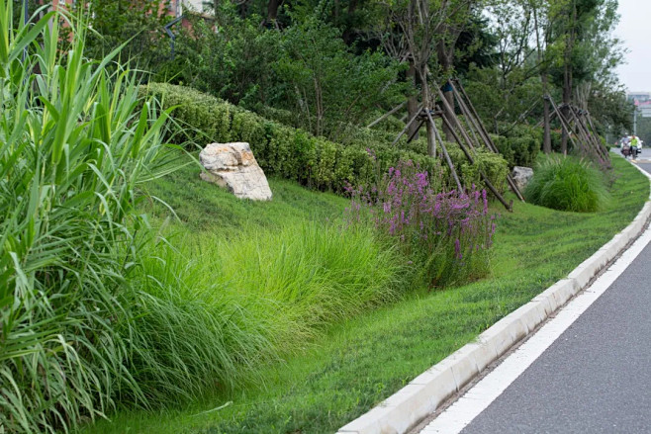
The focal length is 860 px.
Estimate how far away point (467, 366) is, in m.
5.793
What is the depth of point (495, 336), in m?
6.590
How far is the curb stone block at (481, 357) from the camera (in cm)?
615.2
